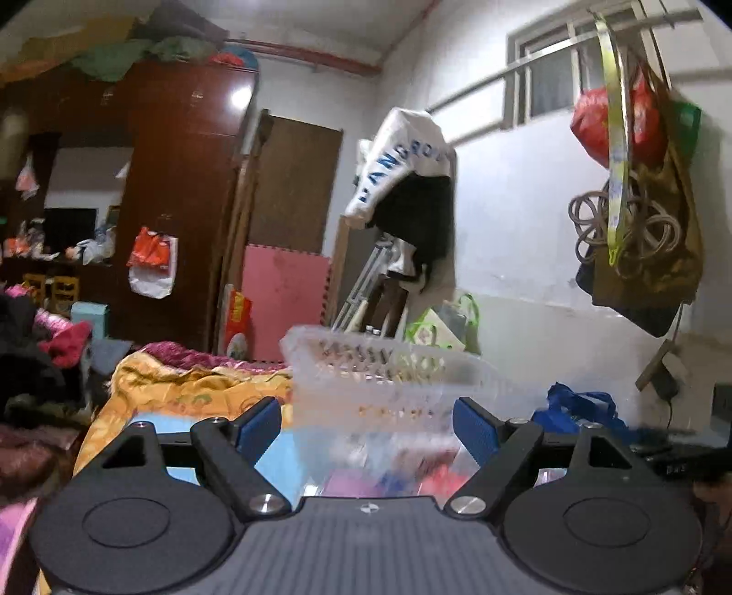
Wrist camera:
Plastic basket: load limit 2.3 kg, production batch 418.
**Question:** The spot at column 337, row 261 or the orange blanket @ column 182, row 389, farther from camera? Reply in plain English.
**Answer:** The spot at column 337, row 261 is the farther one.

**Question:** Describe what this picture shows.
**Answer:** A black two-fingered gripper points toward a pale plastic basket in a cluttered room, with a yellow-orange patterned cloth, hanging bags and clothes, and a tall dark brown wooden cabinet around it.

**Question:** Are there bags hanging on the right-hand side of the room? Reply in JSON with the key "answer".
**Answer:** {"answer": "yes"}

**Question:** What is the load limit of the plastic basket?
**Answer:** 2.3 kg

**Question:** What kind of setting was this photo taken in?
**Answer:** It is a cluttered indoor room with white walls and household belongings piled around.

